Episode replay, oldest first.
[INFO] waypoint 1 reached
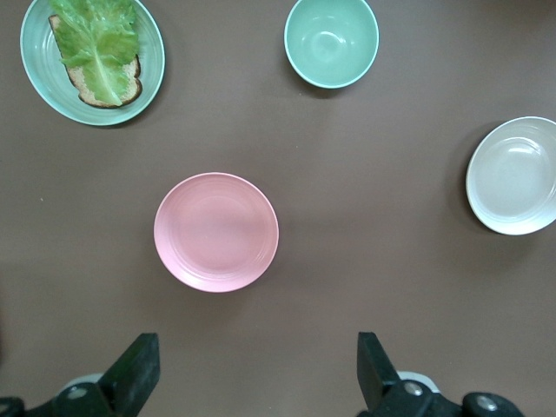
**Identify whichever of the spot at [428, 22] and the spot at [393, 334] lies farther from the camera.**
the spot at [393, 334]

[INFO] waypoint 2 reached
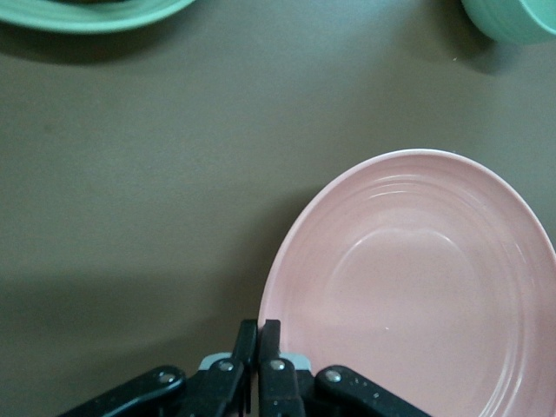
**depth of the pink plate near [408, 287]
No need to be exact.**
approx. 19 centimetres

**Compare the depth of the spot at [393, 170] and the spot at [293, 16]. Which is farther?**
the spot at [293, 16]

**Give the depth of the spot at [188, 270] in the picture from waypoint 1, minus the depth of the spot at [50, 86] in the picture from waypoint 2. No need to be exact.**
39 centimetres

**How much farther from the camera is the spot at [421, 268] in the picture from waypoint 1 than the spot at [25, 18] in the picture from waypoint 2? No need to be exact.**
45 centimetres

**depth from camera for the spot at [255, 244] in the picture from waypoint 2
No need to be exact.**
approx. 21 centimetres

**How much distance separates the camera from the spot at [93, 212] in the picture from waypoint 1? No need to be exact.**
approx. 55 centimetres

